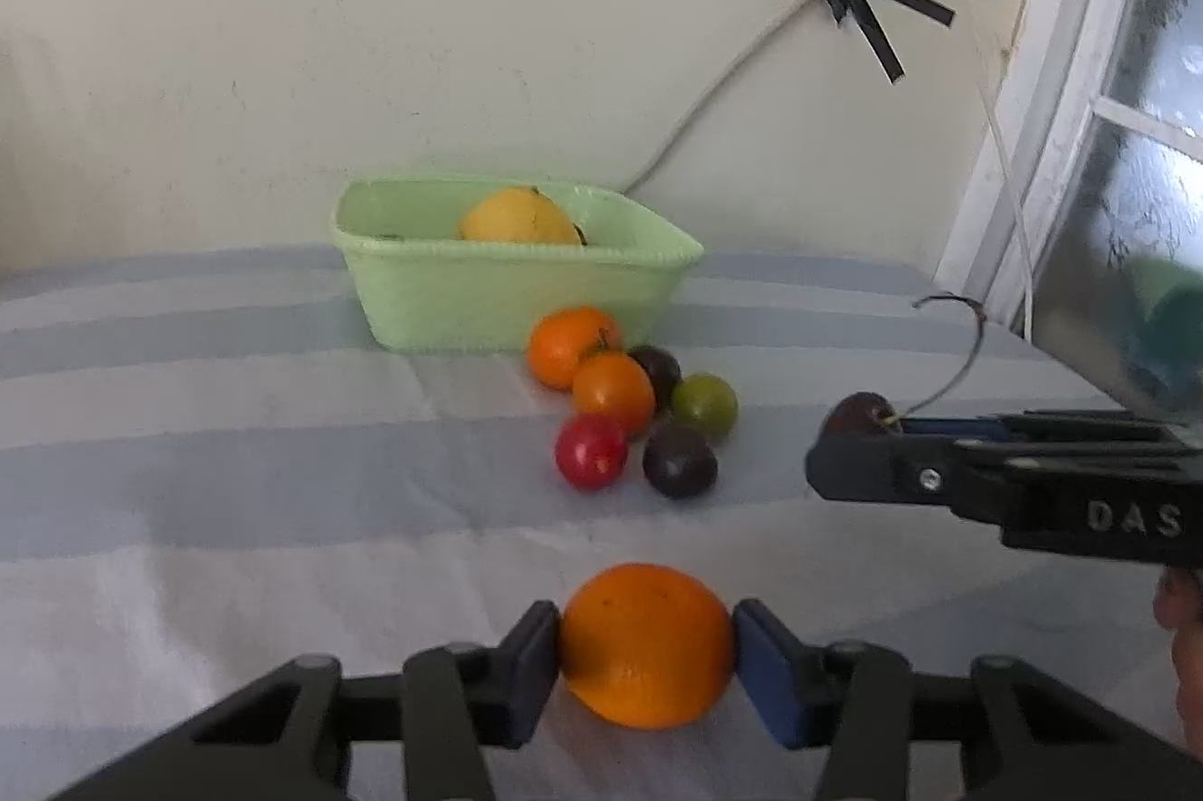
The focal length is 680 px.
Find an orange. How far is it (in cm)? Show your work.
Location: (646, 645)
Edge pixels: (561, 647), (733, 647)
Size in pixels = 733 - 561 = 172 px
Actual size ≈ 3.5 cm
Distance = focal length · actual size / size in pixels = 680 · 3.5 / 172 = 13.8 cm
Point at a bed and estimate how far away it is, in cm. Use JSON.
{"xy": [183, 489], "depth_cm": 17.4}
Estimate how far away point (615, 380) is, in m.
0.240
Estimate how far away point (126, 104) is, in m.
0.273
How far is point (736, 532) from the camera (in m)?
0.220
